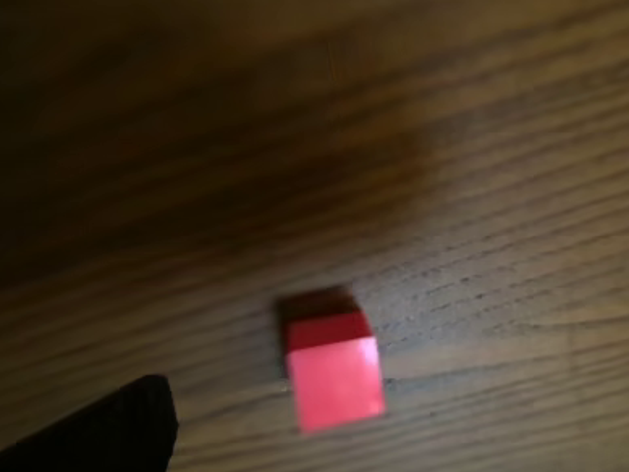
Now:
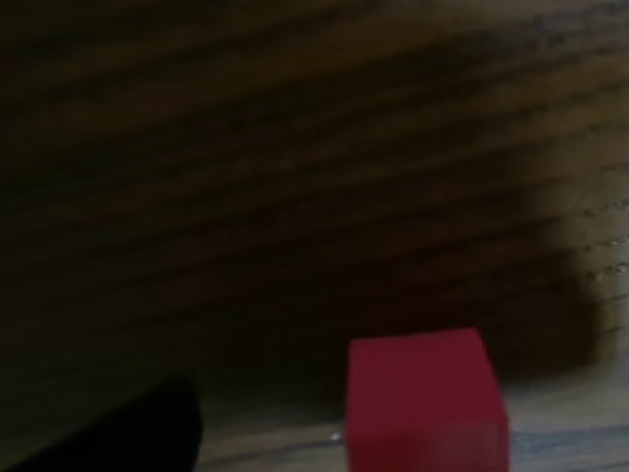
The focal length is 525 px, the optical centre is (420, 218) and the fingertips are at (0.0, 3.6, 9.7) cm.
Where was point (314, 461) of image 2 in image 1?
[272, 409]
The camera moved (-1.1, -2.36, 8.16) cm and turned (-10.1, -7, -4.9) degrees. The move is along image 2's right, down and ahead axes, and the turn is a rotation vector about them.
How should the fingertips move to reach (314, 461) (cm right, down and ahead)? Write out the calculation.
Same point in image 1: (272, 409)
Lens distortion: small
Without the rotation = (272, 409) rotated by (10.1, 7, 4.9) degrees = (333, 296)
Parallax in y = 296 − 461 = -165 px
Pixels from centre = 296 − 218 = 78 px
Depth = (focal length × move down − pixels from centre × move ahead) ÷ parallax = (525 × (-2.36) − 78 × 8.16) ÷ (-165) = (-1239 − 636.48) ÷ (-165) = -1875.48 ÷ (-165) = 11.4 cm
Right of the camera = (x − centre x) × depth ÷ focal length = (314 − 420) × 11.4 ÷ 525 = -2.3 cm
Down from the camera = (y − centre y) × depth ÷ focal length = (461 − 218) × 11.4 ÷ 525 = 5.3 cm
Offset = (right, down, depth) − fingertips = (-2.3, 5.3, 11.4) − (0.0, 3.6, 9.7) = (-2.3, 1.7, 1.7) cm
If I closed now, would that point be between the fingertips? no
